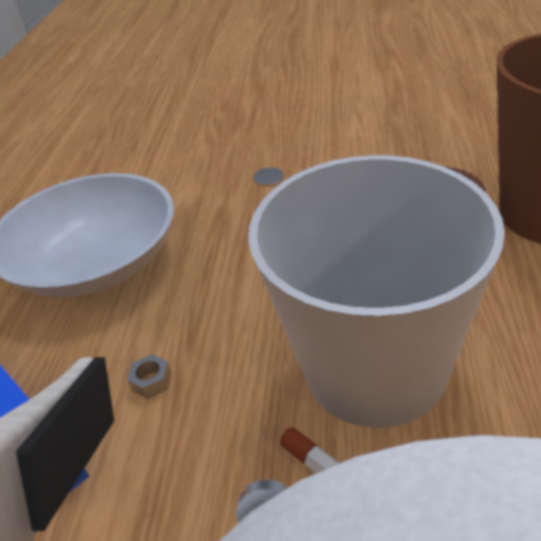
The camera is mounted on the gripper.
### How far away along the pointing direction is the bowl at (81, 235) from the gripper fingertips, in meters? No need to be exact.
Approx. 0.24 m

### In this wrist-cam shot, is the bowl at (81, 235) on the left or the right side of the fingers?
Left

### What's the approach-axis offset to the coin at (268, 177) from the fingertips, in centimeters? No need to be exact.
Approx. 29 cm

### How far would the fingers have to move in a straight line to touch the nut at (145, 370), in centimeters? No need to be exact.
Approx. 19 cm

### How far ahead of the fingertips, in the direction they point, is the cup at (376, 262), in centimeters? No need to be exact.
Approx. 16 cm

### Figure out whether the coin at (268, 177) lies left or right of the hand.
Left

